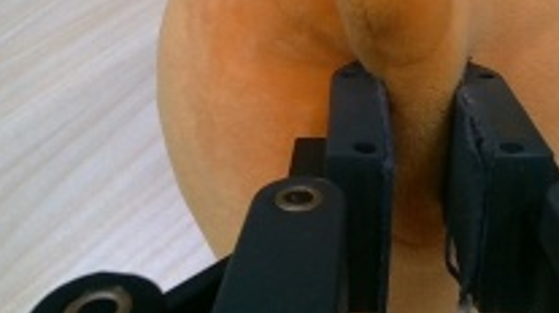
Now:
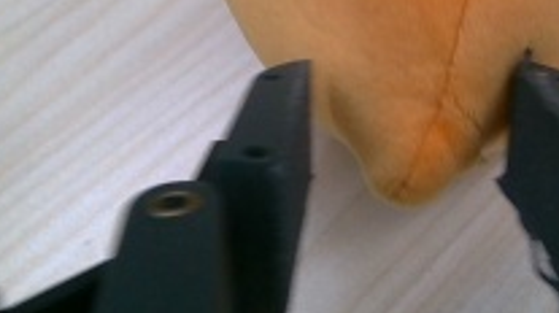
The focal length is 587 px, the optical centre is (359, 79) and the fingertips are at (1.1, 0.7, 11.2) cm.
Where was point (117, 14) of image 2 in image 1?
[124, 135]
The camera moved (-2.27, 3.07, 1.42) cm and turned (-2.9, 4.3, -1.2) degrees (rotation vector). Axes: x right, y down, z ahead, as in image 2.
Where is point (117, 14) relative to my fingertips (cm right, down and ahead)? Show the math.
In image 1: (124, 135)
Lens distortion: small
Corrected for the turn = (124, 135) rotated by (2.9, -4.3, 1.2) degrees = (71, 101)
Shift in y = 101 - 14 = 87 px
Pixels from centre = 101 - 79 = 22 px
Depth = (focal length * move down - pixels from centre * move ahead) / shift = (587 * 3.07 - 22 * 1.42) / 87 = (1802.09 - 31.24) / 87 = 1770.85 / 87 = 20.4 cm
Right of the camera = (x - centre x) * depth / focal length = (117 - 359) * 20.4 / 587 = -8.4 cm
Down from the camera = (y - centre y) * depth / focal length = (14 - 79) * 20.4 / 587 = -2.3 cm
Offset = (right, down, depth) - fingertips = (-8.4, -2.3, 20.4) - (1.1, 0.7, 11.2) = (-9.5, -3.0, 9.2) cm
If I closed now, would that point be between the fingertips? no
